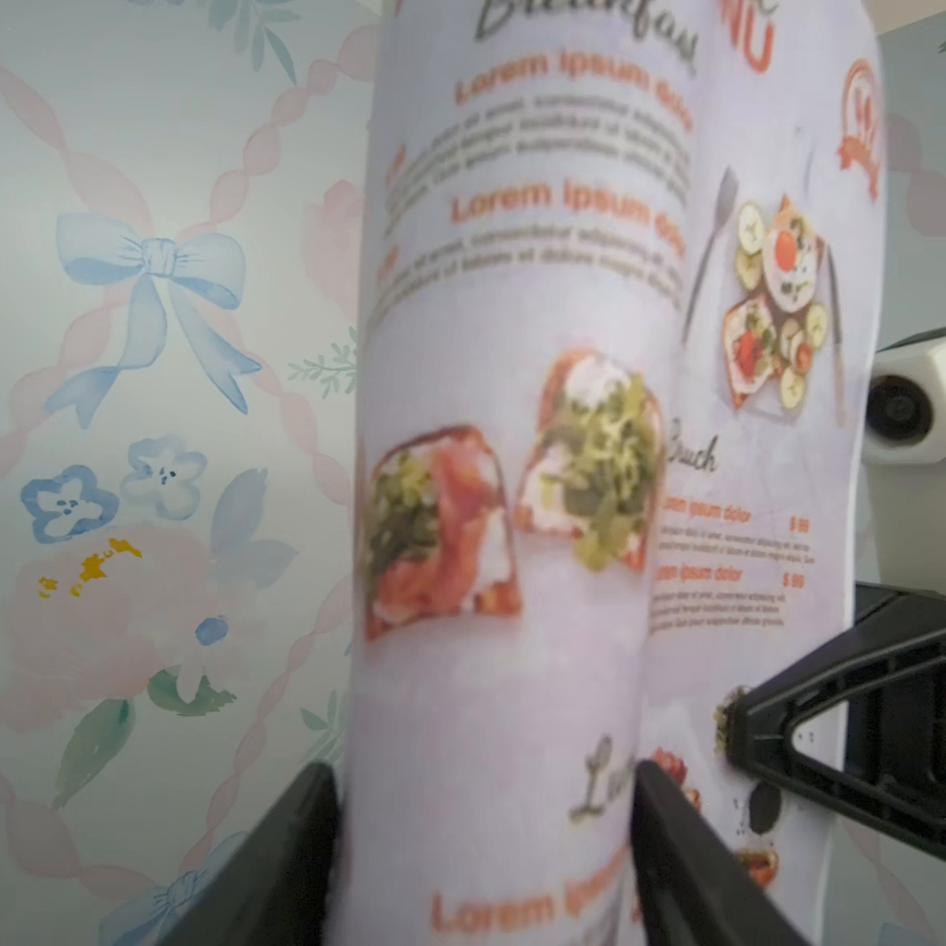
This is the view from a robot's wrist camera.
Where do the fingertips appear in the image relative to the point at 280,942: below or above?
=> Above.
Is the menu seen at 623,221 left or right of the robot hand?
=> Right.
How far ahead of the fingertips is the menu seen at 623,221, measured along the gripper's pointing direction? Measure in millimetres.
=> Approx. 17 millimeters.
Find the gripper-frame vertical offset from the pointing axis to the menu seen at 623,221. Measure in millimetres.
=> 85 millimeters up.
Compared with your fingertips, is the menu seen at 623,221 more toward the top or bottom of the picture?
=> Top.
